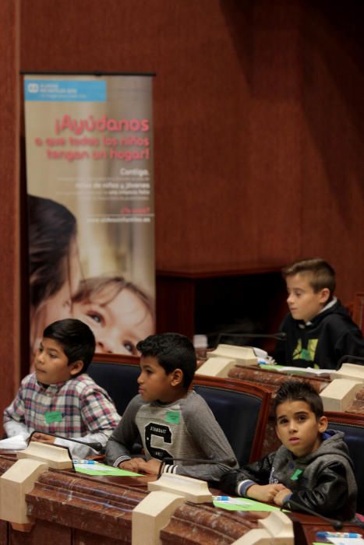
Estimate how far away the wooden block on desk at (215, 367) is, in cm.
672.2
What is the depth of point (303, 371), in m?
6.598
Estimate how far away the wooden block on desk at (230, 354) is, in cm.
694.4
